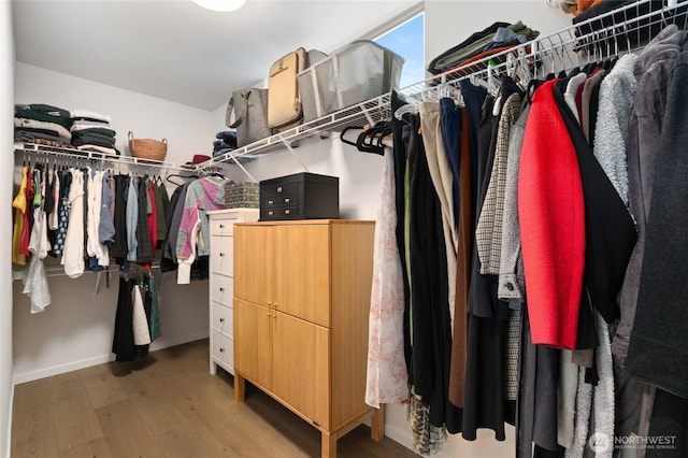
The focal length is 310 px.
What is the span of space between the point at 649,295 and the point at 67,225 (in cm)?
320

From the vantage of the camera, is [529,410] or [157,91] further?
[157,91]

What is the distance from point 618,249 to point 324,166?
1.88 m

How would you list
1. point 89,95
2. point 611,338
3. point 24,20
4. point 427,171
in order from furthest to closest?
point 89,95, point 24,20, point 427,171, point 611,338

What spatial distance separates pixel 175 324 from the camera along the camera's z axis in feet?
10.7

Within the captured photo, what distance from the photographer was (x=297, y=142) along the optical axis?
2473 mm

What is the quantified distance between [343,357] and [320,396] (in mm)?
223

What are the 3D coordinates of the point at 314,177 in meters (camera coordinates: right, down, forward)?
(-0.18, -0.30, 1.81)

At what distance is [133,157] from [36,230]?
3.15 ft

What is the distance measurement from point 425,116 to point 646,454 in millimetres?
926

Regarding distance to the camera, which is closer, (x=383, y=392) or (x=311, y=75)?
(x=383, y=392)

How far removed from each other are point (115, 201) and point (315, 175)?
190 cm

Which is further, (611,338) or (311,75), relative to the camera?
(311,75)

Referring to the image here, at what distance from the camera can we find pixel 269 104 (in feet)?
7.21

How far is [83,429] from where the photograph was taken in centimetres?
187

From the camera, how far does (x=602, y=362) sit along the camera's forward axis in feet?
2.12

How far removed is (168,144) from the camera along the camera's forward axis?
10.8ft

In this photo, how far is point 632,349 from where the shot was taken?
53 cm

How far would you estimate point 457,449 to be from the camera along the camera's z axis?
1.58 m

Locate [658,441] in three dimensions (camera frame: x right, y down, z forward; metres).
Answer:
(0.56, 0.38, 0.55)

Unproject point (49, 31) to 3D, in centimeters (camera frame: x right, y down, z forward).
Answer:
(-203, -136, 211)

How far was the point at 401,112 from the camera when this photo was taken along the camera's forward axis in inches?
44.1

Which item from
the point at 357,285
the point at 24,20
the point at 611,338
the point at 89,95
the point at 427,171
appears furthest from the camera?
the point at 89,95
